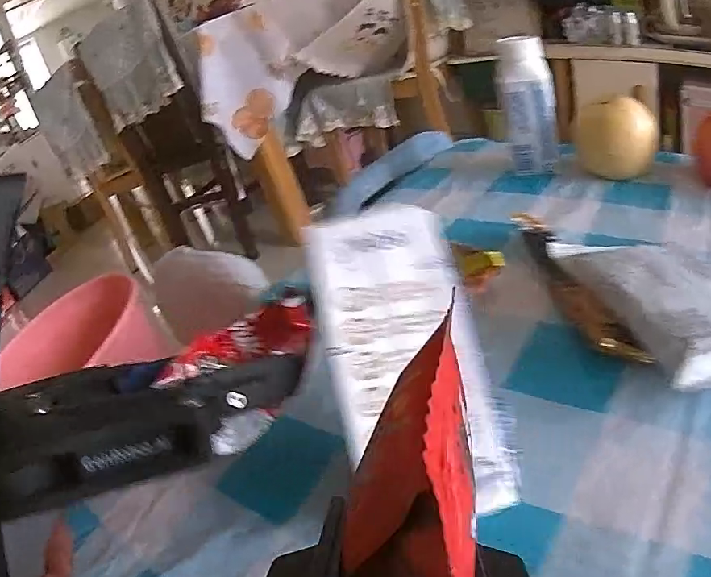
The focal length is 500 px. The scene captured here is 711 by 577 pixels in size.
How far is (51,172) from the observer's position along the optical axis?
2.898 metres

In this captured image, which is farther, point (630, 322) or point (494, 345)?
point (494, 345)

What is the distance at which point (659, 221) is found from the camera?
33.1 cm

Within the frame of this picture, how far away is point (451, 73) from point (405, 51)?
0.238 metres

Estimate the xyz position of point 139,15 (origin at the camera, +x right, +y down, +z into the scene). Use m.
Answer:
(-0.588, -0.767, 1.114)

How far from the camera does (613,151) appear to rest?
0.382 m

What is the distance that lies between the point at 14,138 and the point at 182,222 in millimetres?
2106

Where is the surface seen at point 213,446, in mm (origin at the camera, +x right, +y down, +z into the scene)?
(-45, 47, 143)

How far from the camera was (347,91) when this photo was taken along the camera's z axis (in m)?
1.462

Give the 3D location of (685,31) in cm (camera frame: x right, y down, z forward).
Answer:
(84.1, -75.7, 99.8)

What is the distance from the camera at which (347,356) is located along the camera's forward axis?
169 millimetres

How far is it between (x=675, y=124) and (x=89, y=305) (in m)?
1.434

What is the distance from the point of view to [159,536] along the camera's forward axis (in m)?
0.221

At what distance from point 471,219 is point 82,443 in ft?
1.132

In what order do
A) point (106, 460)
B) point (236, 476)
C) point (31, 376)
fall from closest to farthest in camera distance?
point (106, 460), point (236, 476), point (31, 376)

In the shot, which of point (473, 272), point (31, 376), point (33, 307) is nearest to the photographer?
point (473, 272)

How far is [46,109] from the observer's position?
1.503 m

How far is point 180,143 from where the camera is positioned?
1471 mm

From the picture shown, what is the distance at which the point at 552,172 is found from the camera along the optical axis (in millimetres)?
446

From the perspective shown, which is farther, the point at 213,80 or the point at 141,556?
the point at 213,80

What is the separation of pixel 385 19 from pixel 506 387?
130.9cm

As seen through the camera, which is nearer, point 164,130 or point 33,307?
point 164,130

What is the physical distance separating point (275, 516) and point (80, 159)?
1.780 metres
